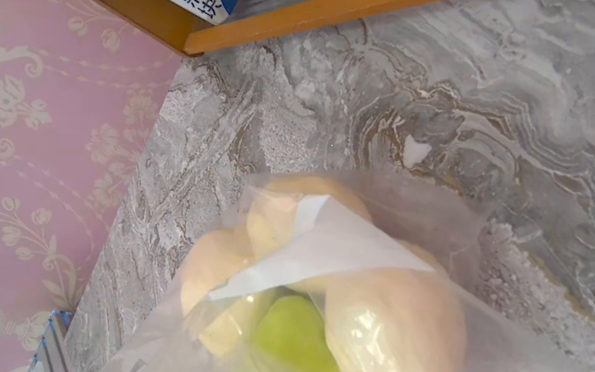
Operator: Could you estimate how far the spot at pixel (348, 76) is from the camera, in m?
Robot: 0.369 m
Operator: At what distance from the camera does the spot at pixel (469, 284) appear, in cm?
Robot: 25.0 cm
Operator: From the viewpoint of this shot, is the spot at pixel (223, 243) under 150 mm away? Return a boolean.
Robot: false
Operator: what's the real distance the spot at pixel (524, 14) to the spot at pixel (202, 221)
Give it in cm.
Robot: 30.2 cm
